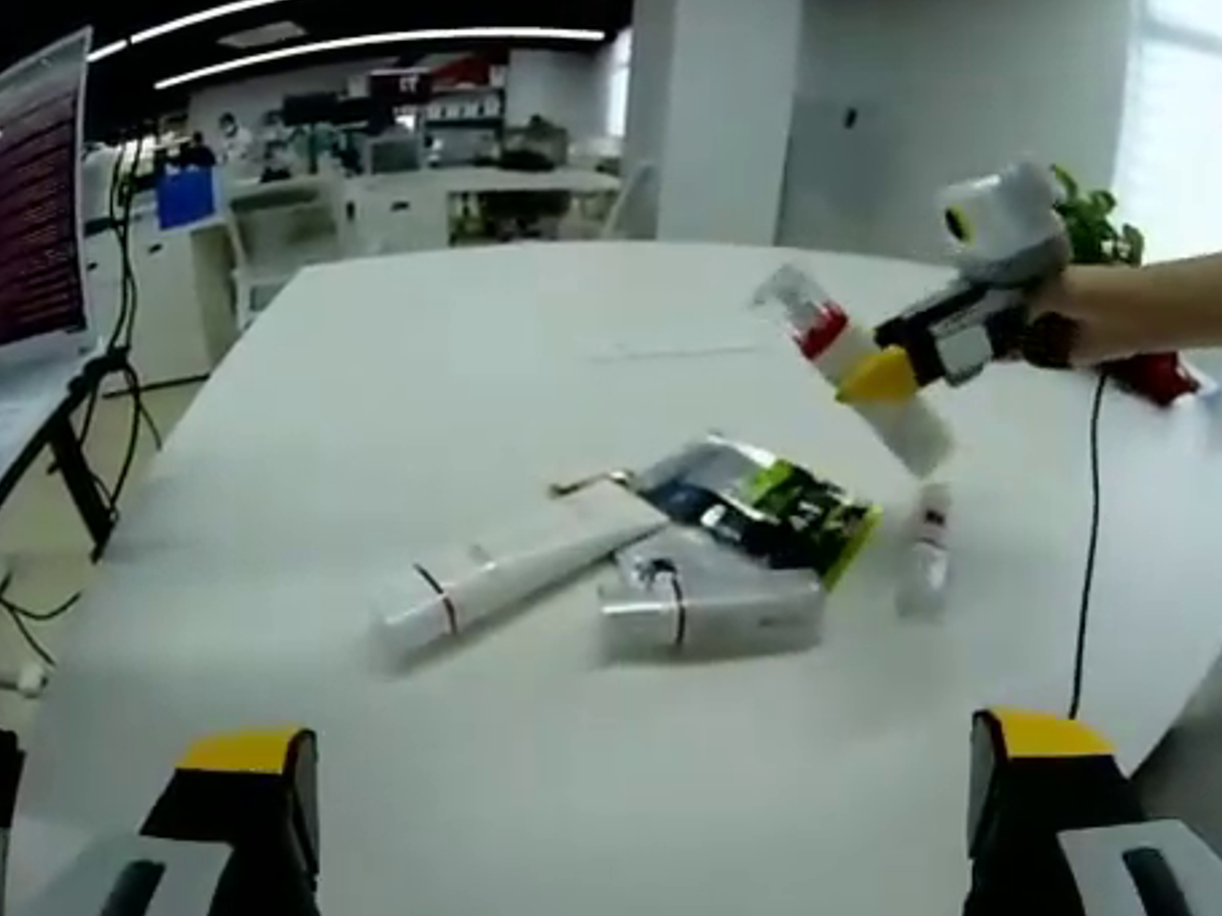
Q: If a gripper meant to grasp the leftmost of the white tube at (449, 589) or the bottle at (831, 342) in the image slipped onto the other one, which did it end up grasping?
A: the bottle
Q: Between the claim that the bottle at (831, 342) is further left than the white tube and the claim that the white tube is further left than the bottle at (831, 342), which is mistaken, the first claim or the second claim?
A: the first claim
